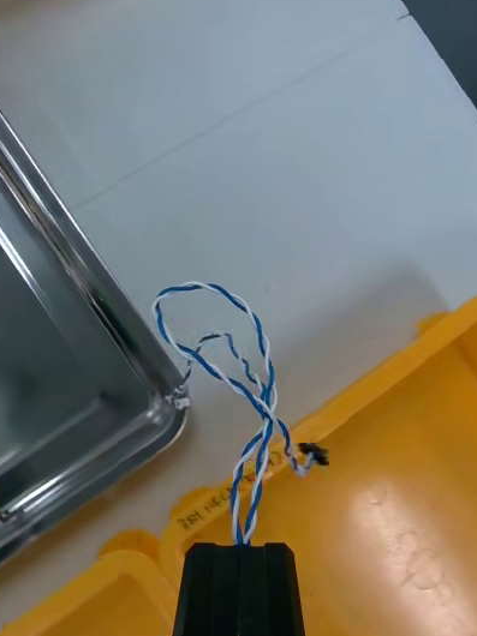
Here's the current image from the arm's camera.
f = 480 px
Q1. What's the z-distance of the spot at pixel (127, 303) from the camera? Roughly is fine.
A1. Looks like 344mm.

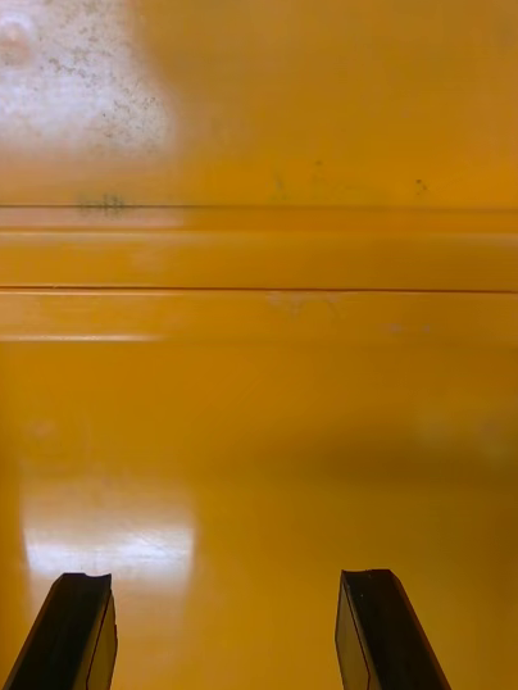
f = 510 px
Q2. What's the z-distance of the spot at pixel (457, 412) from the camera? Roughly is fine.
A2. Looks like 216mm.

